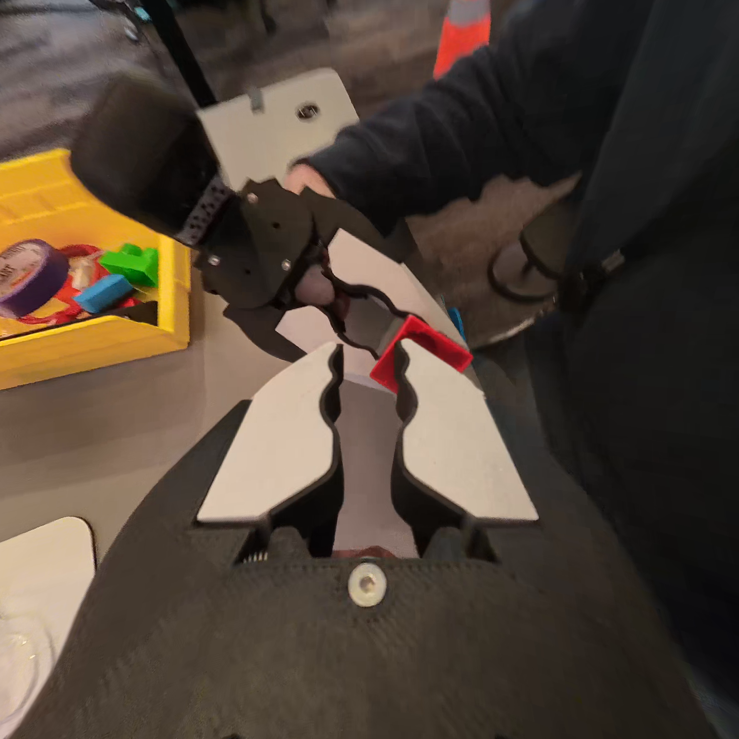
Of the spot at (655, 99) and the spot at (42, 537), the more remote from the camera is the spot at (42, 537).
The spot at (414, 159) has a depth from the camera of 25.7 centimeters.
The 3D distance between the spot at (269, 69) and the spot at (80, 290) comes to 188.2 centimeters.
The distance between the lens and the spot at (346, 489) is 29.6 centimeters.
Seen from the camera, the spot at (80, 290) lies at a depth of 36.2 centimeters.
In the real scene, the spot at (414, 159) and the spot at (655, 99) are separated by 15.2 centimeters, point to point.
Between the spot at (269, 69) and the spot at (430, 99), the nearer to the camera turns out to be the spot at (430, 99).
